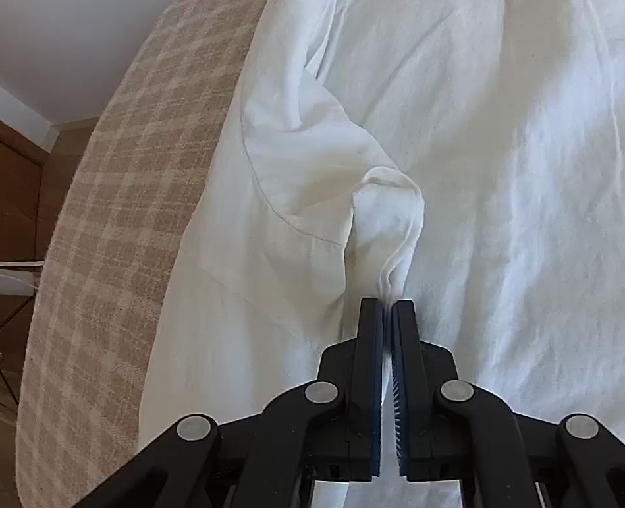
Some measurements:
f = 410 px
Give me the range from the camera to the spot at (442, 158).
12.5 cm
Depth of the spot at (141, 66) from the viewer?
29.2 cm
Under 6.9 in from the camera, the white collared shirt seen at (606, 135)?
Yes
